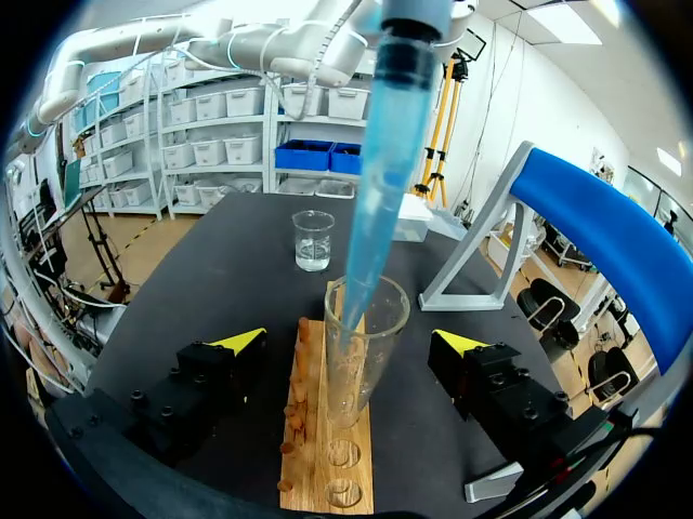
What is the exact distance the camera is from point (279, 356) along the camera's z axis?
0.788 feet

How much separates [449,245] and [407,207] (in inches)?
5.38

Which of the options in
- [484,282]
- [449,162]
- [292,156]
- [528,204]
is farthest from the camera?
[449,162]

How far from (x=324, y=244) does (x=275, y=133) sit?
154.6cm

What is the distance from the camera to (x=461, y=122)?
73.97 inches

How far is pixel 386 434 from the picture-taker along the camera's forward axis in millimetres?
175

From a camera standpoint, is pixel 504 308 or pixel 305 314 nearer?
pixel 305 314

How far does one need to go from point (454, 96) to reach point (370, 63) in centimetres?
73.8

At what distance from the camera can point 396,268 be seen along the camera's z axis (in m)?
0.407

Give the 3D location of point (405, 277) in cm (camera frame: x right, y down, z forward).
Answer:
(9.5, 4.3, 39.0)

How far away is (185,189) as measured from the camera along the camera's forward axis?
1.727 metres

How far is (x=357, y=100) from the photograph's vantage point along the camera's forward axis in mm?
1300

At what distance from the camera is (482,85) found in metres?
1.608

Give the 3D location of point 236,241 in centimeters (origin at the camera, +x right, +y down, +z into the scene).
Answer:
(-22.8, -2.2, 41.5)

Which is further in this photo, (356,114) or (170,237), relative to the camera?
(170,237)

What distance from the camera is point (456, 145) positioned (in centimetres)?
202.6

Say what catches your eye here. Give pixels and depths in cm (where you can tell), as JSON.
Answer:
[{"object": "glass test tube", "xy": [387, 329]}, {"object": "rack", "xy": [325, 444], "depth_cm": 14.6}]

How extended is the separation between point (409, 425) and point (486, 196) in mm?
2824
